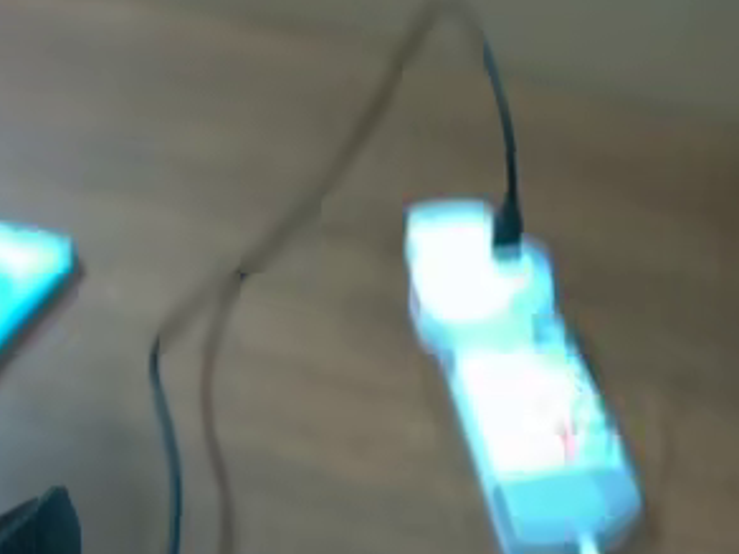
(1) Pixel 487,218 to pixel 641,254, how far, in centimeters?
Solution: Approx. 10.9 centimeters
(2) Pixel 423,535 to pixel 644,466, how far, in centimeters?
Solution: Approx. 11.5 centimeters
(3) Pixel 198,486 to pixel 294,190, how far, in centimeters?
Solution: Approx. 21.9 centimeters
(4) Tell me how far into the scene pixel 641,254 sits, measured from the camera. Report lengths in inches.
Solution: Approx. 20.0 inches
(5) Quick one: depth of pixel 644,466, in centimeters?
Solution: Approx. 39.1 centimeters
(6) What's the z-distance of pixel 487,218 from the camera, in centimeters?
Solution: Approx. 48.2 centimeters
